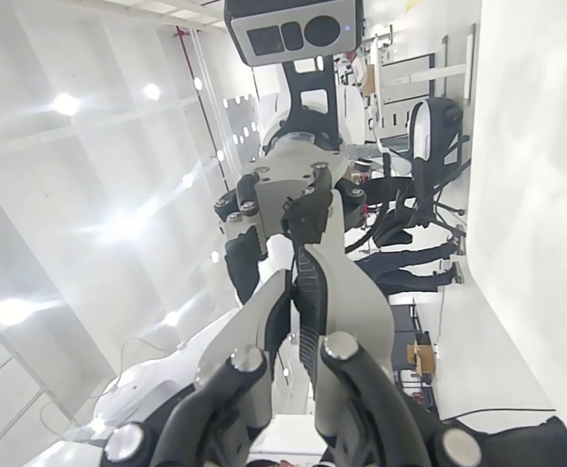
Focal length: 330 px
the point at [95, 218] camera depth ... 15.1 feet.
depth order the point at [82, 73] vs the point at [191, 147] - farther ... The point at [191, 147].
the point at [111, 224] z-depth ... 15.7 feet.
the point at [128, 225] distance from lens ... 16.4 feet.
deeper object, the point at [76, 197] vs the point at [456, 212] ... The point at [76, 197].
